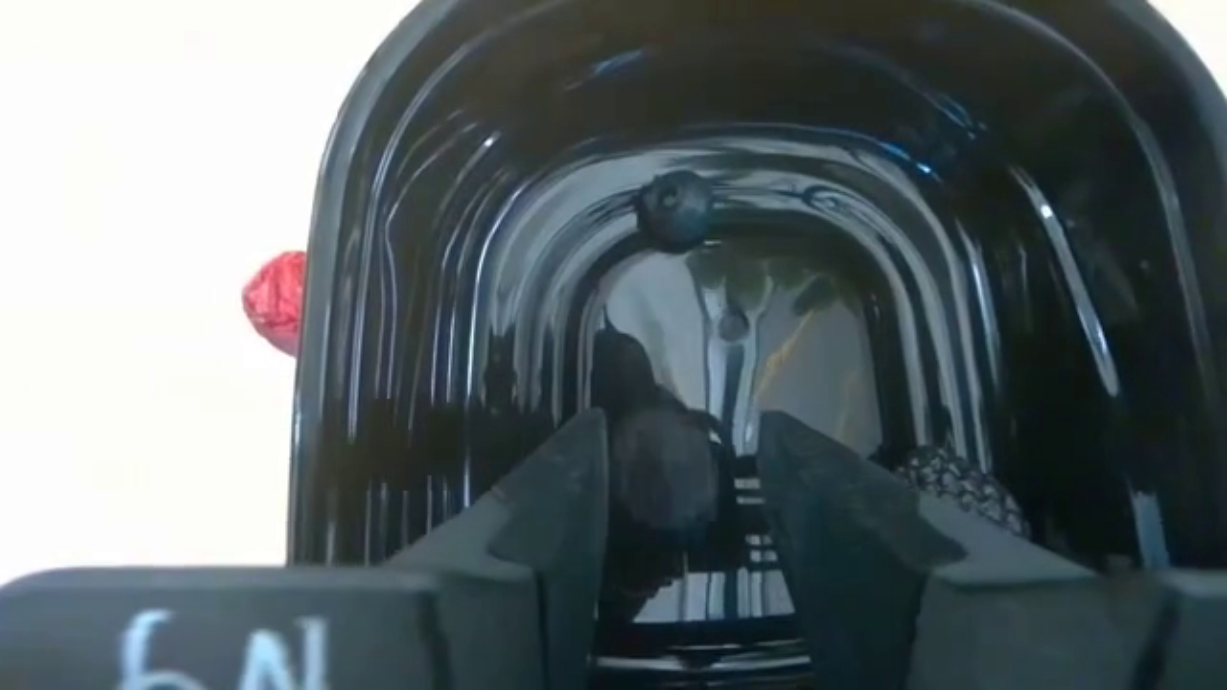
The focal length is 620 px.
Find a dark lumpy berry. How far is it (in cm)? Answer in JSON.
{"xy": [675, 198], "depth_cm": 13.6}
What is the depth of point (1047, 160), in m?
0.119
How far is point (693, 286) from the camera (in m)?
0.141
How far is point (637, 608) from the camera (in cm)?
13.3
